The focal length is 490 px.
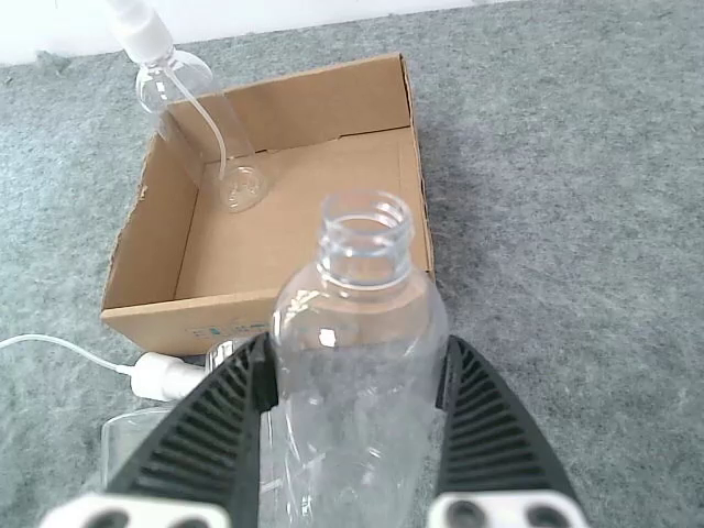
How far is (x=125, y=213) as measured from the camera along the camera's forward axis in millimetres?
455

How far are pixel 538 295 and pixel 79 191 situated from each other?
0.419 meters

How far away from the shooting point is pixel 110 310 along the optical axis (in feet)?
1.038

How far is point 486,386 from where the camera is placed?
0.115 meters

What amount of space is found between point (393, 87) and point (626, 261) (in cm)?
22.0

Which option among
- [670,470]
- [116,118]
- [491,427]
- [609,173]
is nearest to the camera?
[491,427]

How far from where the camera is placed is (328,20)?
0.547m

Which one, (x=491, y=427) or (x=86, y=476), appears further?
(x=86, y=476)

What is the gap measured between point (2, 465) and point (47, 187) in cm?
27.1

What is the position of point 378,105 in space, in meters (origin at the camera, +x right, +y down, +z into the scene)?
(0.014, -0.136, 0.420)

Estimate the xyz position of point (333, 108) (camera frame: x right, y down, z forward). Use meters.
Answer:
(-0.024, -0.134, 0.424)

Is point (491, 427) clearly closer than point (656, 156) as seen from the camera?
Yes

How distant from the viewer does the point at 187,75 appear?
339 millimetres

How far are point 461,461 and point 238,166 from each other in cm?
34.7

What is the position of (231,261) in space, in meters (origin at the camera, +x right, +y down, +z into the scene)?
(-0.106, -0.003, 0.405)

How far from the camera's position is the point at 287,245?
401 mm

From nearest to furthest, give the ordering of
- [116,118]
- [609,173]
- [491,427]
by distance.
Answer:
[491,427], [609,173], [116,118]

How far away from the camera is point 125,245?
35.1cm

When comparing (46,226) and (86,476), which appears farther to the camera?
(46,226)

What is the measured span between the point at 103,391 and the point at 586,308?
32.9 cm

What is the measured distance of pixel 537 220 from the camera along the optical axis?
36.1cm

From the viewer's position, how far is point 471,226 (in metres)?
0.368

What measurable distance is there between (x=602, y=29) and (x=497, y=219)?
0.777 feet
